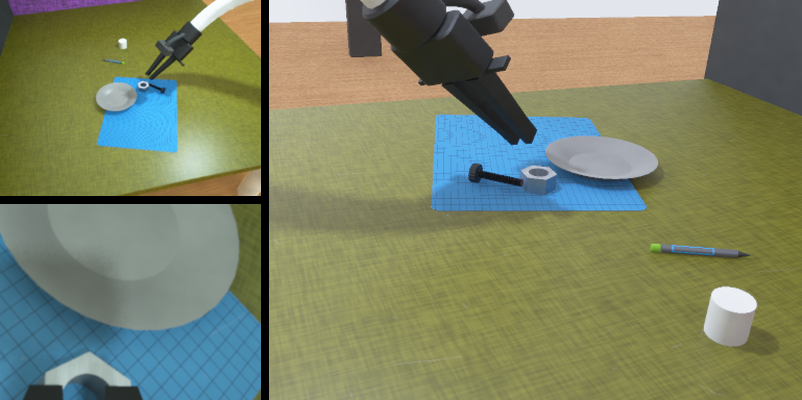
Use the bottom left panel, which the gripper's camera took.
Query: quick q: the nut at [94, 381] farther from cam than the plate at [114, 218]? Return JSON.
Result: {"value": false}
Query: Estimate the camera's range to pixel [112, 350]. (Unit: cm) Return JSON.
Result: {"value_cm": 20.7}
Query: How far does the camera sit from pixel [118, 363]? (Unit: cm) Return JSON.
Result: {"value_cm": 20.6}
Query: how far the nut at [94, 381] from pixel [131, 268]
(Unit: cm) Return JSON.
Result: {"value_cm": 7.2}
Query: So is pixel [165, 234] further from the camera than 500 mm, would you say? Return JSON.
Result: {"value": false}
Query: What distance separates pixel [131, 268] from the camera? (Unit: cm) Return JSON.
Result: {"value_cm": 22.7}
